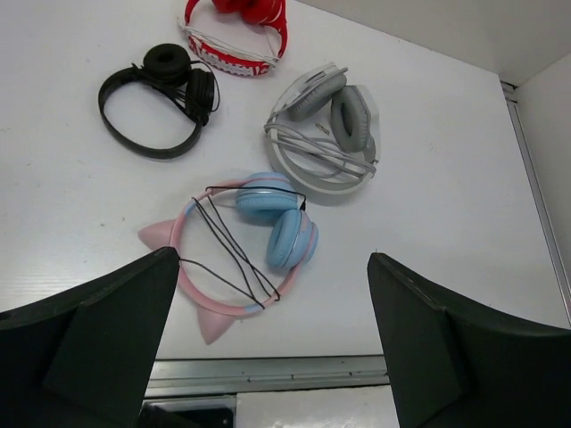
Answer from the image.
Can you tell how far pixel (397, 86) is from the camera?
[A] 102 in
[B] 30 in
[C] 55 in
Answer:
B
Say the depth of the headband at (192, 286).
[A] 140 in
[B] 36 in
[C] 18 in
[D] 71 in
Answer:
C
Give me the range from the camera to pixel (131, 50).
[A] 3 in
[B] 11 in
[C] 21 in
[D] 6 in
Answer:
C
Give me the depth of pixel (50, 226).
[A] 17 in
[B] 10 in
[C] 27 in
Answer:
A
What is the distance between the camera and pixel (290, 191)?
[A] 12 in
[B] 19 in
Answer:
B
Let me know the depth of pixel (188, 362).
[A] 8 in
[B] 17 in
[C] 4 in
Answer:
B
Tell me the distance from the camera to pixel (393, 77).
[A] 51 in
[B] 30 in
Answer:
B
